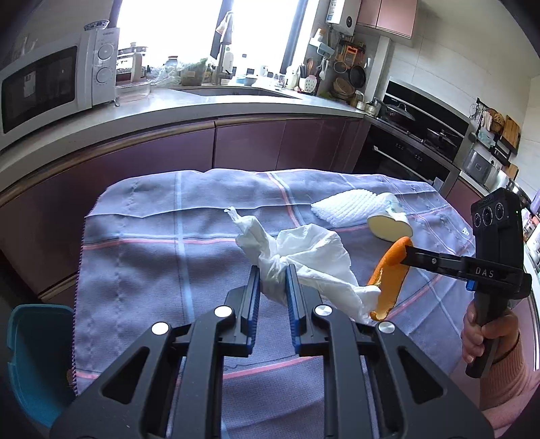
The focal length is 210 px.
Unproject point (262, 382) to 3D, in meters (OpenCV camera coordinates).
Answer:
(-0.008, 0.134, 0.131)

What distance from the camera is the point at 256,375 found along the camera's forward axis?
0.444ft

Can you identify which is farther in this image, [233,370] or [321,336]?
[233,370]

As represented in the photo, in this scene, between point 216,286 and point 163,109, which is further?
point 163,109

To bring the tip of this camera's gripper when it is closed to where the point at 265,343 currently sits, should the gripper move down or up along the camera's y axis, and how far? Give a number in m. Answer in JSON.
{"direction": "down", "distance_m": 0.078}

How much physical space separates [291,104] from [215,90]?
0.479 metres

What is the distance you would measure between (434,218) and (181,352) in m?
0.593

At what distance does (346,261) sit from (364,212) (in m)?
0.185

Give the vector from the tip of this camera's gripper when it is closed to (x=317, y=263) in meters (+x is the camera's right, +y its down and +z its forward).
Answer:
(0.032, -0.004, 0.008)

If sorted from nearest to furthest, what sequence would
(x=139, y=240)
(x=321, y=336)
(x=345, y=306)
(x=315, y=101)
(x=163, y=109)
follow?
(x=321, y=336) → (x=345, y=306) → (x=139, y=240) → (x=163, y=109) → (x=315, y=101)

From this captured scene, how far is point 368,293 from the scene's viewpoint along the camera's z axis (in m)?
0.121

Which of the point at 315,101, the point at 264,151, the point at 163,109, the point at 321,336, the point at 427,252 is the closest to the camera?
the point at 321,336

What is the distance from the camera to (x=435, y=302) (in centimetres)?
22.8

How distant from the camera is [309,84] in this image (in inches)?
57.08

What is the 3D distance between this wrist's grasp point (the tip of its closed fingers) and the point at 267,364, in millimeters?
91

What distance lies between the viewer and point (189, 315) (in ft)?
0.542

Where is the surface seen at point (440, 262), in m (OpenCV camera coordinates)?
(0.157, 0.041, 0.143)

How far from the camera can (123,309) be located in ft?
0.481

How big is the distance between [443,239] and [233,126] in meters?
0.668

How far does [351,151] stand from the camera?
160.9 cm

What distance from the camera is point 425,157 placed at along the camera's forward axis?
1.254 metres

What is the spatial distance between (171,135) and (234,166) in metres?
0.282

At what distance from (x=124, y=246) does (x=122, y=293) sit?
0.054m

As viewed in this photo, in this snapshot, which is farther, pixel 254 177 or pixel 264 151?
pixel 264 151

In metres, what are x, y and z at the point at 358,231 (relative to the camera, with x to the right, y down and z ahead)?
(0.144, 0.021, 0.324)

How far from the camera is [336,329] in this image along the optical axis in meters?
0.067

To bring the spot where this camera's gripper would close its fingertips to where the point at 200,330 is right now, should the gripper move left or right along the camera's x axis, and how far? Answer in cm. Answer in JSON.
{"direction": "left", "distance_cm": 2.6}
